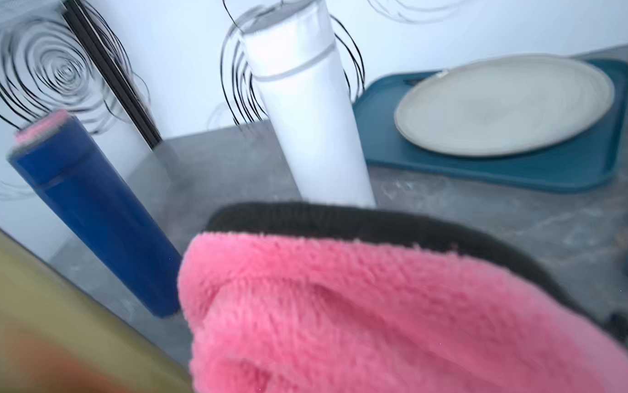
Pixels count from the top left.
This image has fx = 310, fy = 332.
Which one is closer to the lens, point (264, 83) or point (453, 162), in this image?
point (264, 83)
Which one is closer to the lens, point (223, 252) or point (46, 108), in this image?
point (223, 252)
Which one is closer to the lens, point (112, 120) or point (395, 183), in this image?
point (395, 183)
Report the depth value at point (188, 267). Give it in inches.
around 2.5 inches
